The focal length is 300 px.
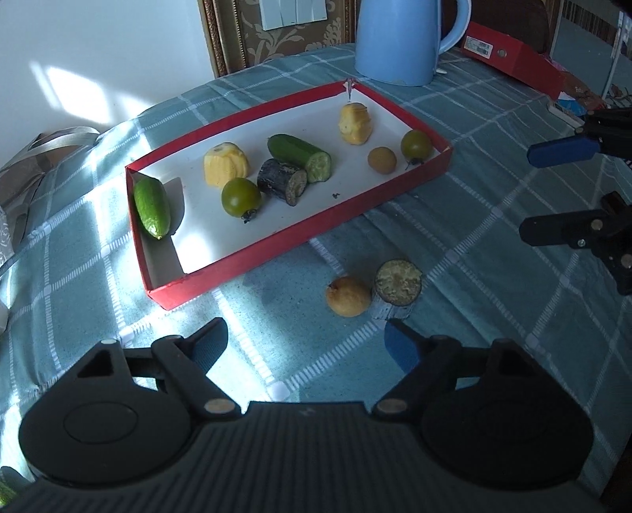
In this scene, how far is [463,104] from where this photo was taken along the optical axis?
392mm

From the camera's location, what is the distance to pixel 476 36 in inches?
19.00

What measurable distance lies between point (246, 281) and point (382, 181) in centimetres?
16.4

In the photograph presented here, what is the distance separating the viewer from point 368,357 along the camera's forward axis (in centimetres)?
19.3

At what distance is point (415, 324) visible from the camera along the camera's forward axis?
8.01 inches

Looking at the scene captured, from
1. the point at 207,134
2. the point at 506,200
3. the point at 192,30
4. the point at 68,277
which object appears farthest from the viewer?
the point at 192,30

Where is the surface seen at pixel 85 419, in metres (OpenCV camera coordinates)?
(-0.050, 0.038, 0.044)

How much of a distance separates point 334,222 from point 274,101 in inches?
7.59

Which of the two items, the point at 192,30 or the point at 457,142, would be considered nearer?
the point at 457,142

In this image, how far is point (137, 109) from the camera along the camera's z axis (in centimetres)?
55.0

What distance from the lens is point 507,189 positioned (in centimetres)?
28.0

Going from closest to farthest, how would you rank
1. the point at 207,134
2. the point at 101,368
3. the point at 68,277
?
the point at 101,368 → the point at 68,277 → the point at 207,134

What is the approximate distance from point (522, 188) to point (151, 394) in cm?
39.2

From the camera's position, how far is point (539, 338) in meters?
0.183

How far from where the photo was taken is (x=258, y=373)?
0.188 metres

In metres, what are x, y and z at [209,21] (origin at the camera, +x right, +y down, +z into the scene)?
(-0.188, -0.445, 0.420)

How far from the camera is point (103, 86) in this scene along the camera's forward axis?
454 mm

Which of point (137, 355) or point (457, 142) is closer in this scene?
point (137, 355)

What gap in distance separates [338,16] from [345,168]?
0.575 metres

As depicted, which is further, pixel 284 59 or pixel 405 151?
pixel 284 59

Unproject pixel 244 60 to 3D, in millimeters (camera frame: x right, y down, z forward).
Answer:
(-135, -415, 538)

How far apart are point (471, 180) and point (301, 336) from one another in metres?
0.251

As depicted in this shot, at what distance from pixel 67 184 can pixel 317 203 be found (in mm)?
382
